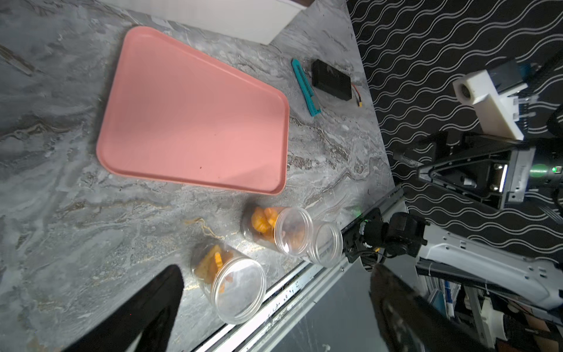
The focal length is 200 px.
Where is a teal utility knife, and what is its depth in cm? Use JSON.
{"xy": [304, 88], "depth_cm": 49.1}
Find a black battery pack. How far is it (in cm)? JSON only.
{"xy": [330, 80], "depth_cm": 53.3}
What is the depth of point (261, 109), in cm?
41.4
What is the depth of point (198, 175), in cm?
32.2
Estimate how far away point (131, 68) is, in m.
0.290
